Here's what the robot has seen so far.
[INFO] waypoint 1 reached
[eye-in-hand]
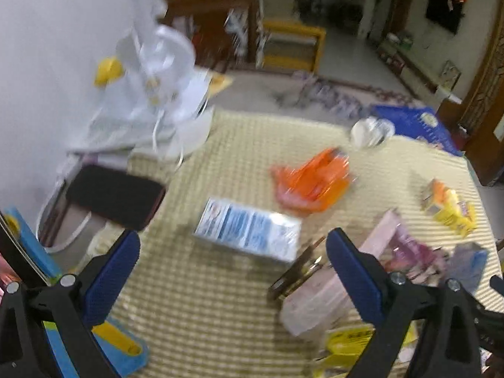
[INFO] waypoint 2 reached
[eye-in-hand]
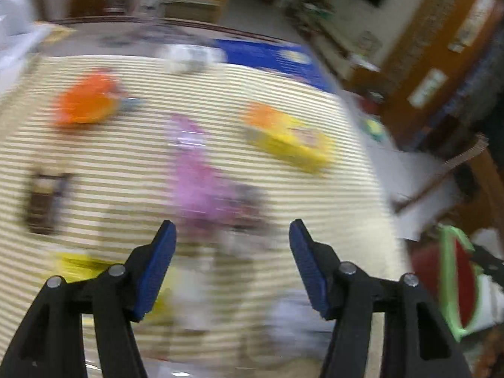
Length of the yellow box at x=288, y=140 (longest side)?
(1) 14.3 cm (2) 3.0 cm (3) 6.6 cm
1
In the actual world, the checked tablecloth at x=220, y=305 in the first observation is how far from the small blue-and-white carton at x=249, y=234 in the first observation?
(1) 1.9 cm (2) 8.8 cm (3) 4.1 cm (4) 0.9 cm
2
